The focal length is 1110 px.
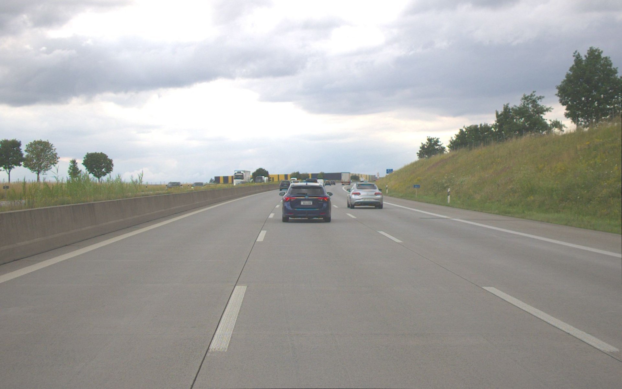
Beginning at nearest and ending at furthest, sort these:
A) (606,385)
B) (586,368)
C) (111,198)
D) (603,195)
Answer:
(606,385) < (586,368) < (111,198) < (603,195)

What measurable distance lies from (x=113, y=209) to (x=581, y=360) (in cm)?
2367

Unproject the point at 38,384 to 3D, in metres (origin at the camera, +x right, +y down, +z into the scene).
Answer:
(-1.99, 1.42, 8.18)

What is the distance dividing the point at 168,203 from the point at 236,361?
36.3m

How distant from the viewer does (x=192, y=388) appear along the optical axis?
814 centimetres

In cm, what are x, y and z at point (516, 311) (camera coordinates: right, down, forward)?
(240, 139, 1280)

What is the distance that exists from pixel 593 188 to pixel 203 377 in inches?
1867

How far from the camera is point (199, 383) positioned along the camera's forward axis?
27.2 feet

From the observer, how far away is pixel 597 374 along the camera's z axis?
8.75 metres

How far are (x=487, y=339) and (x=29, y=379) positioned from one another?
172 inches

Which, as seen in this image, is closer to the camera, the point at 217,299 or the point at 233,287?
the point at 217,299

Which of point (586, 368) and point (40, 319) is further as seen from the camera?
point (40, 319)

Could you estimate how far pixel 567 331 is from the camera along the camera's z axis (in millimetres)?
11140

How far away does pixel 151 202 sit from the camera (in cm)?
3993

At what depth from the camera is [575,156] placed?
7088 centimetres

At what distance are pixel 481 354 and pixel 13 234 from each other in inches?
501

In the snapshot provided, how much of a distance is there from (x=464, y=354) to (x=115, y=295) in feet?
20.2

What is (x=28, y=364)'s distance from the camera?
30.0ft

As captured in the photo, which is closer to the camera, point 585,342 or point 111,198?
point 585,342

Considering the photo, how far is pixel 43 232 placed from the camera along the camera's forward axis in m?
22.7

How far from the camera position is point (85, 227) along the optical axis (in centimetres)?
2717

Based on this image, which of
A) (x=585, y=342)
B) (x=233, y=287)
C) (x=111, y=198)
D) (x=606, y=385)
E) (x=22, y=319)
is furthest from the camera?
(x=111, y=198)

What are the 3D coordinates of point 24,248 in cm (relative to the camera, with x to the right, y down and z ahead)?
(-533, 108, 2081)
